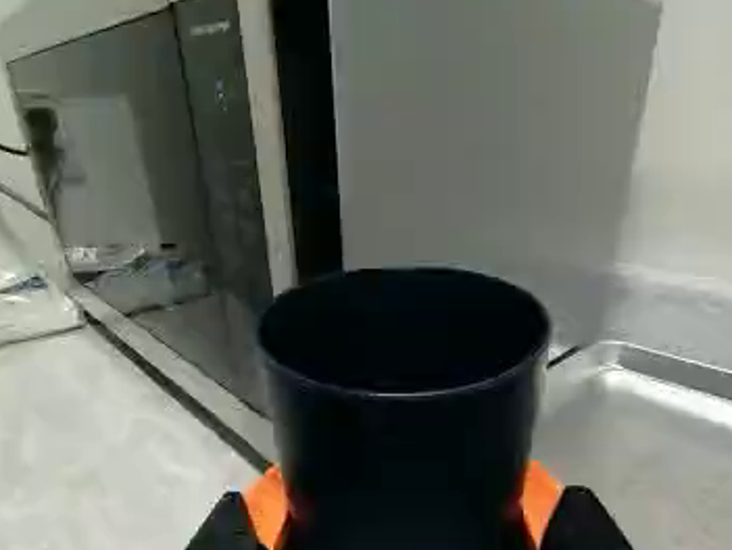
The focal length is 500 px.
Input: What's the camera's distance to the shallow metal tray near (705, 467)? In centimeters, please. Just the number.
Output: 33.8
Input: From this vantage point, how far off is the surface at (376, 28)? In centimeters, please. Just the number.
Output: 25.1
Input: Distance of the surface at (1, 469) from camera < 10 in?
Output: No
